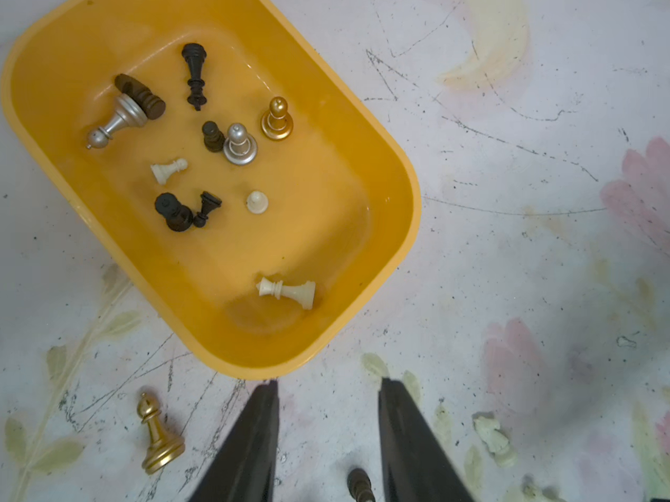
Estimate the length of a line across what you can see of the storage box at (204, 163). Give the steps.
Physical size ≈ 16.3 cm
Endpoints: (105, 246), (326, 63)
Apparent size = √((326 − 105)² + (246 − 63)²) = 287 px
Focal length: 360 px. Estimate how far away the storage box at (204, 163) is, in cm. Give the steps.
Distance from the camera = focal length × physical size / apparent size = 360 × 16.3 / 287 = 20.4 cm
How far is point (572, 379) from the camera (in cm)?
27.9
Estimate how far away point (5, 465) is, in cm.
21.7
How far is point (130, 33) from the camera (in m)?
0.254
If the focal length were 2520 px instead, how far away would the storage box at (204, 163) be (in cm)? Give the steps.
Distance from the camera = focal length × physical size / apparent size = 2520 × 16.3 / 287 = 143.1 cm
